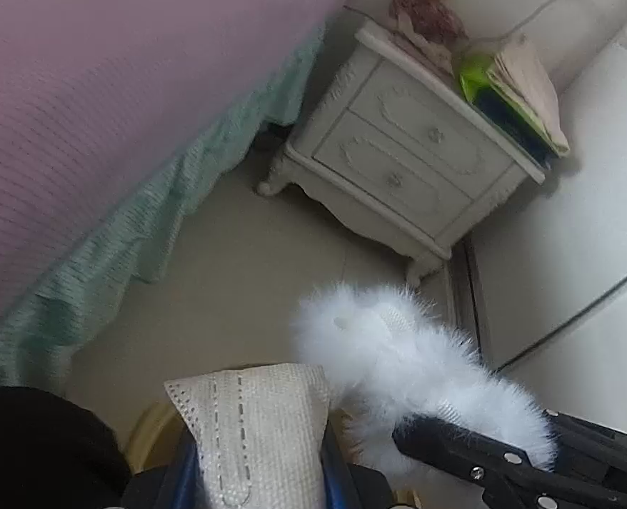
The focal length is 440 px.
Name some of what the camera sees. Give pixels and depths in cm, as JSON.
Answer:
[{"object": "folded white face mask", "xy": [255, 457], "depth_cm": 9.2}, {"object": "white bedside cabinet", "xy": [405, 156], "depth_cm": 92.0}, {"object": "doll", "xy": [426, 3], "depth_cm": 91.6}]

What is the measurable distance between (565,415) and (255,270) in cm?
72.2

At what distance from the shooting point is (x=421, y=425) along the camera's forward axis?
142 mm

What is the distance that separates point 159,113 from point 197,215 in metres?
0.623

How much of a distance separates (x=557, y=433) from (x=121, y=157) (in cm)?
26.8

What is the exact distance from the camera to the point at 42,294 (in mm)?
239

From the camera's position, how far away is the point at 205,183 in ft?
2.140

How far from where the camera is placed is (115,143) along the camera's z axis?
217mm

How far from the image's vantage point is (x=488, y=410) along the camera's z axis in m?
0.147

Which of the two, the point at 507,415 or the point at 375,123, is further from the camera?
the point at 375,123

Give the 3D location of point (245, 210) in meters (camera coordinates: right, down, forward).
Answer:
(-0.148, -0.097, 0.959)

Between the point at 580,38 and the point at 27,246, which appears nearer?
the point at 27,246

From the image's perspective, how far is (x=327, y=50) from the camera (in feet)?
3.015

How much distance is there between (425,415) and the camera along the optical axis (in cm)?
14.5

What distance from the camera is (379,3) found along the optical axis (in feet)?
3.182

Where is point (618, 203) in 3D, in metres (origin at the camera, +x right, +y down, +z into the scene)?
(0.563, -0.119, 0.668)

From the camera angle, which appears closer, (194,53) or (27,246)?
(27,246)

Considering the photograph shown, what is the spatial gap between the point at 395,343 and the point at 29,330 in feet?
0.775
